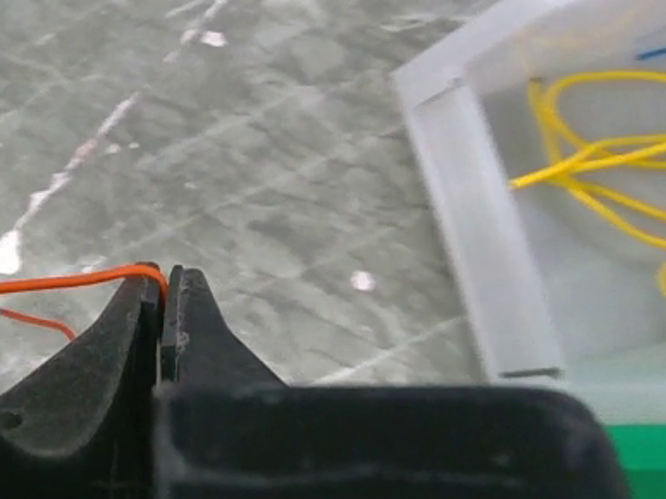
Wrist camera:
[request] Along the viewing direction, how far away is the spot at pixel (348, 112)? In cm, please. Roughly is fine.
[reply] approx. 29 centimetres
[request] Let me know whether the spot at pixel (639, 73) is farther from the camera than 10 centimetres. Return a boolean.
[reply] true
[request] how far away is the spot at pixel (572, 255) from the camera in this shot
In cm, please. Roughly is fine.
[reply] approx. 28 centimetres
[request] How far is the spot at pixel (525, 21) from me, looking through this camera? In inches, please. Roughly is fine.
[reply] approx. 9 inches
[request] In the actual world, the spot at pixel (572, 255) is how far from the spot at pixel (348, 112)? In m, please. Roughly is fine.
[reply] approx. 0.09 metres
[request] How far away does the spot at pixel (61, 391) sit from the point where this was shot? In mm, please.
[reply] approx. 80 millimetres
